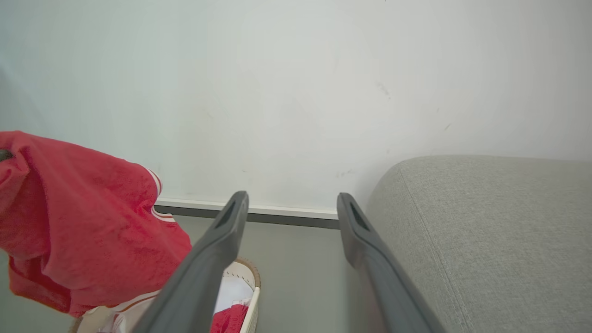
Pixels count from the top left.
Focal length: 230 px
Tell me if the seat at (x=485, y=231) is nearer to the camera than 0.12 m. Reply YES or NO.
Answer: NO
How far is the basket at (x=254, y=284) from me, looking through this camera?
Answer: About 0.438 m.
Compute the depth of the spot at (x=313, y=90) in camera coordinates.
Answer: It's about 0.507 m away.
From the seat at (x=485, y=231), how far is the basket at (x=254, y=284)?
Answer: Roughly 0.380 m in a straight line.
Who is nearer to the camera, the spot at (x=520, y=30) or the spot at (x=156, y=102)?
Answer: Pretty sure it's the spot at (x=520, y=30).
